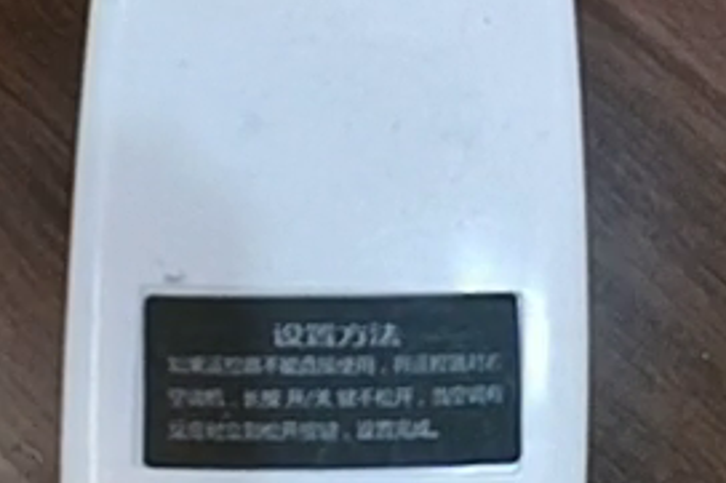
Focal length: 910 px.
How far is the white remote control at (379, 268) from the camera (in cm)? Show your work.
True size ≈ 5.2 cm
Endpoints: (68, 268), (588, 268)
Size in pixels = 588 - 68 = 520 px
Distance = focal length * true size / size in pixels = 910 * 5.2 / 520 = 9.1 cm
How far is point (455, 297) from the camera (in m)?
0.086
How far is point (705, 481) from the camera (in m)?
0.102
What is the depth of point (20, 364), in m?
0.101
